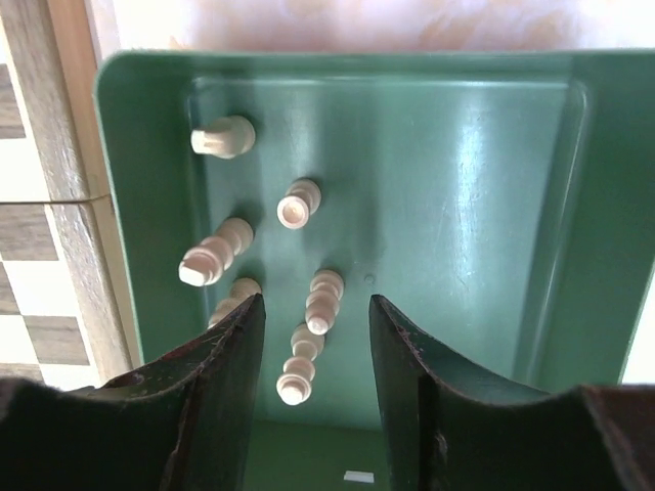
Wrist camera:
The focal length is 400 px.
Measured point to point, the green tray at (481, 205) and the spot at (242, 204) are 4.5 inches apart.
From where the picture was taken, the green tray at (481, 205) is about 7.2 inches away.
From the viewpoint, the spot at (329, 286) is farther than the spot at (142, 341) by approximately 1.2 inches.
